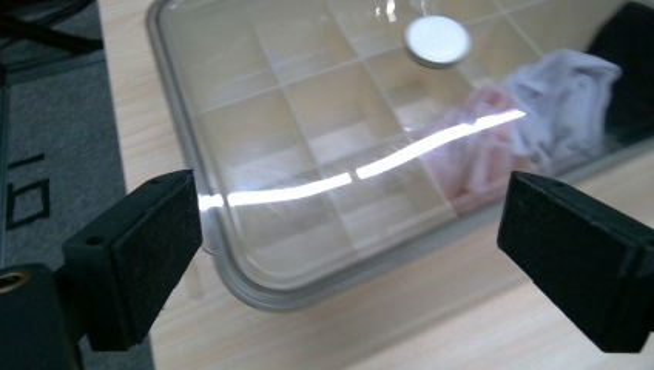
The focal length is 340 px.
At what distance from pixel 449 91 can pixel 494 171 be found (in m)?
0.083

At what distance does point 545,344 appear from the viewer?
7.79 inches

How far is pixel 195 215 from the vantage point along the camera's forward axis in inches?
3.57

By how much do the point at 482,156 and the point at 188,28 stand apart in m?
0.203

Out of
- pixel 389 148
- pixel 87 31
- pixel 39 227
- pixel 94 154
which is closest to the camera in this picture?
pixel 389 148

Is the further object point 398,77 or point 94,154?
point 94,154

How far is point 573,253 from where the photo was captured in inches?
2.83

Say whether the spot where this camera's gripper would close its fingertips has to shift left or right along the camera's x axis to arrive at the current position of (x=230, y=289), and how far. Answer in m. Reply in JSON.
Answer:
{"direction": "left", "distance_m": 0.050}

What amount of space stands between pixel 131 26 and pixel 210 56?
124mm

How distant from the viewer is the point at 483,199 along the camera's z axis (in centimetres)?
18.1

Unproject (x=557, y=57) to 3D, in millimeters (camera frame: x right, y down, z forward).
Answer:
(136, -74, 194)

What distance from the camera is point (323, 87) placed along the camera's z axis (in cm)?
23.4

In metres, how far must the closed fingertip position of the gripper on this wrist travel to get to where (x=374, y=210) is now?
0.114

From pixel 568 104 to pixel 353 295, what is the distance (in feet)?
0.551

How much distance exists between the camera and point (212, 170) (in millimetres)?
162

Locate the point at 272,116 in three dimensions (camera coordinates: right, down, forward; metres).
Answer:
(-0.038, -0.049, 0.240)

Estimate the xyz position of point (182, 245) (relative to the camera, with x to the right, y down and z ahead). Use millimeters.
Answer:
(-36, 16, 84)

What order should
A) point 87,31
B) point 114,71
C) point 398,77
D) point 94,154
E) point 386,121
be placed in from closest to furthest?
point 386,121, point 398,77, point 114,71, point 94,154, point 87,31

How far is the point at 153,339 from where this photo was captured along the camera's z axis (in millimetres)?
204

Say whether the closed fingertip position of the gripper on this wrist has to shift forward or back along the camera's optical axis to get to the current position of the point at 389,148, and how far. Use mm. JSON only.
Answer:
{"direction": "forward", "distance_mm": 89}

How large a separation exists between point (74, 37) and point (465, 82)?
1.250 meters

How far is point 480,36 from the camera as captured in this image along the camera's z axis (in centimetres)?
25.4

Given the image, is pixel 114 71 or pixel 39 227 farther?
pixel 39 227

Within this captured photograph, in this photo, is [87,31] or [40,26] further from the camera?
[87,31]

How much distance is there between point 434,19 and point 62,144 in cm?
111.9

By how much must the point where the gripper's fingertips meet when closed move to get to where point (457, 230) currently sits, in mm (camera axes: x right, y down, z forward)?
(50, 15, 41)

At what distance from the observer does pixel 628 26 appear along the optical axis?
0.195 metres
